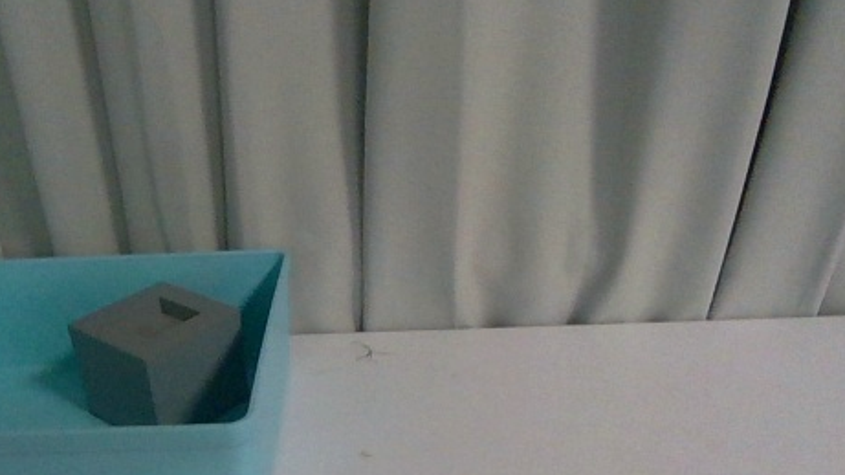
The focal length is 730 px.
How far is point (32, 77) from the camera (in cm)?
54.1
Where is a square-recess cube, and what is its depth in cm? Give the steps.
Location: (160, 358)
Edges: (79, 365), (239, 346)
Size in pixels = √((239 − 79)² + (365 − 346)²) = 161 px
True size ≈ 11.9 cm
Distance = focal length × true size / size in pixels = 730 × 11.9 / 161 = 54.0 cm
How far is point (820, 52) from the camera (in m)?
0.532
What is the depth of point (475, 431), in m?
0.551
